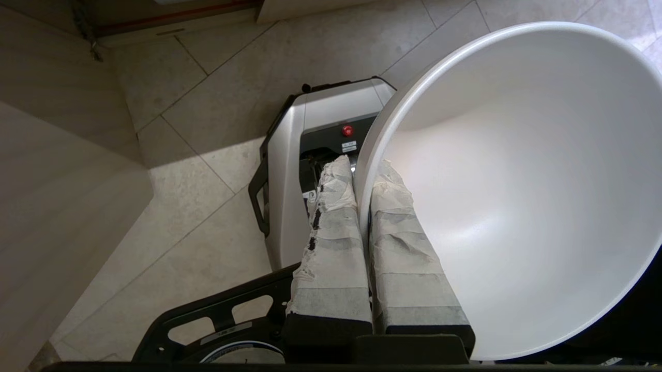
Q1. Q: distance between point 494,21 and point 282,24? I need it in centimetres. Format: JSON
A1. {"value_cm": 78}

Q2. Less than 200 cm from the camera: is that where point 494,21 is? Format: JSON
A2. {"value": true}

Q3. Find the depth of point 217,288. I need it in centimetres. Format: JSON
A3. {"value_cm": 117}

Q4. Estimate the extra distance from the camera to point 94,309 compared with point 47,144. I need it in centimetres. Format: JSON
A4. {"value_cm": 57}

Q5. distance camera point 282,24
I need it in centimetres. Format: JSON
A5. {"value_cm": 102}

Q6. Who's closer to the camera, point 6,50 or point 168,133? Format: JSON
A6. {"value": "point 6,50"}

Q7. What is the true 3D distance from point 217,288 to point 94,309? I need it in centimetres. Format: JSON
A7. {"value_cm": 38}

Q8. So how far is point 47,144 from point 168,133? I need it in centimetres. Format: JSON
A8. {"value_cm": 51}

